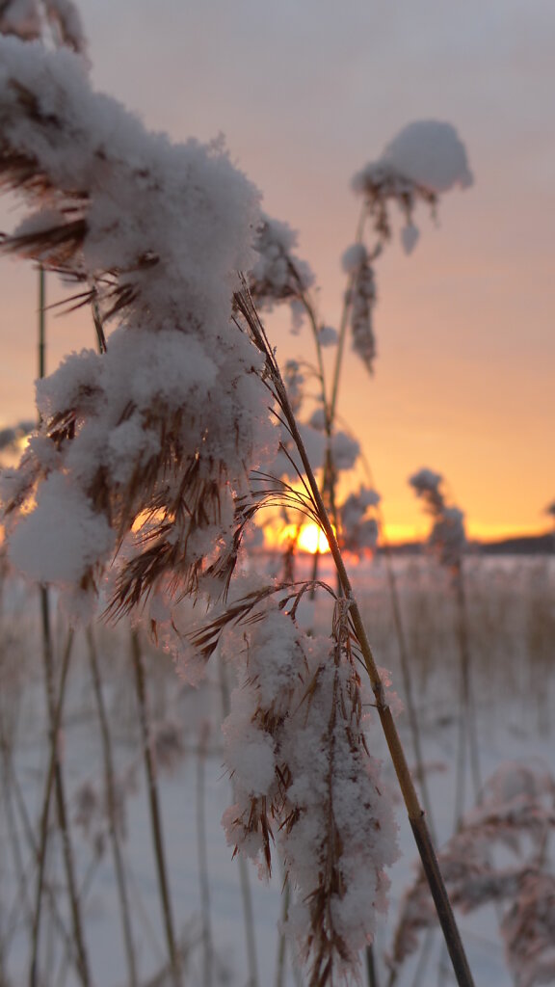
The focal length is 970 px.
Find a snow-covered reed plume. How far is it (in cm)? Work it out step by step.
Location: (441, 519)
Edge pixels: (423, 468), (459, 568)
Size in pixels = √((459 − 423)² + (568 − 468)²) = 106 px
Actual size ≈ 18.1 cm
Depth = focal length × actual size / size in pixels = 970 × 18.1 / 106 = 165.6 cm
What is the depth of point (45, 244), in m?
0.524
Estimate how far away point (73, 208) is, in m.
0.524
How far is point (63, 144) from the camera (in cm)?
51.2
